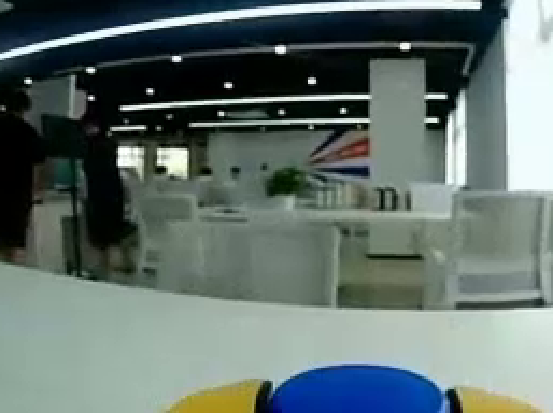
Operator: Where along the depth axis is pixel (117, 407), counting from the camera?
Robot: 0.46 metres.
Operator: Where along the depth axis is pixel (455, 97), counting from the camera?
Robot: 4.56 metres.
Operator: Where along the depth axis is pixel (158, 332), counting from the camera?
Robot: 0.73 metres.
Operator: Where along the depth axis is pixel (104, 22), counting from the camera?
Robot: 4.18 metres.
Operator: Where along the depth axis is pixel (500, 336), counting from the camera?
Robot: 0.63 metres.
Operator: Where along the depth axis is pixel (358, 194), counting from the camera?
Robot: 3.91 metres.
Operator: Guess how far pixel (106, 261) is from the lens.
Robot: 4.26 metres.
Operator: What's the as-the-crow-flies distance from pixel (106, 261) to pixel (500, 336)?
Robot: 4.18 metres.
